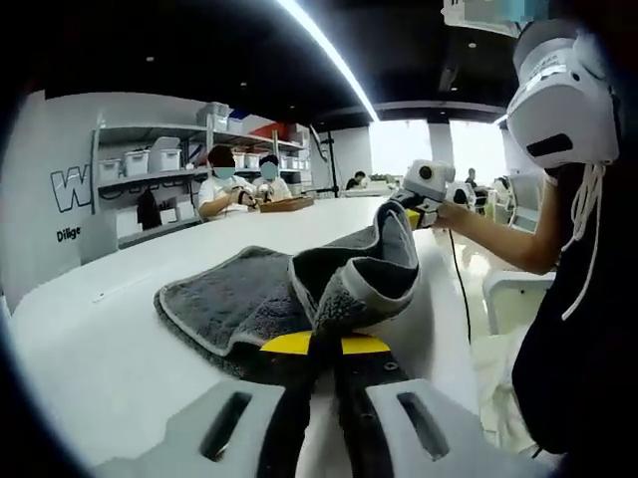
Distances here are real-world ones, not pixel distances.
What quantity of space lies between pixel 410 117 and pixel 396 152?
113.7 cm

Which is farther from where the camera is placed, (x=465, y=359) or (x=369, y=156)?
(x=369, y=156)

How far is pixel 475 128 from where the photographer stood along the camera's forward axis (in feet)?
13.543

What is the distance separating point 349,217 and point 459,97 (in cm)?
513.2

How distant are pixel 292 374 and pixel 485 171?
6529 millimetres

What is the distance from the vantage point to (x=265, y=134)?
13.534 ft

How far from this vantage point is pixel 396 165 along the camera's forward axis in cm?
519.4

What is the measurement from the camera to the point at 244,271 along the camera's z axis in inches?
13.48

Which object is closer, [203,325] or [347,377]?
[347,377]

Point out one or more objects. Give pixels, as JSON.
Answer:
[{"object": "shelf", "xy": [130, 189]}, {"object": "white table", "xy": [90, 349]}]

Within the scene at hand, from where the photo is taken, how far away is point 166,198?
2.277 metres

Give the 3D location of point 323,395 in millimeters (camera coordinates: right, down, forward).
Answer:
(1, 116, 124)

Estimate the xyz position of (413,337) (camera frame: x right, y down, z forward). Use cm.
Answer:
(8.8, 9.5, 17.5)

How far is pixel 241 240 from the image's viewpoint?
0.631 metres

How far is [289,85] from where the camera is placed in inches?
116.91

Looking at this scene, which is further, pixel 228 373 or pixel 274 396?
pixel 228 373

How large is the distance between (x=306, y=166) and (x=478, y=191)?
4109mm

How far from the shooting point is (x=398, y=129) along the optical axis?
4.949 metres
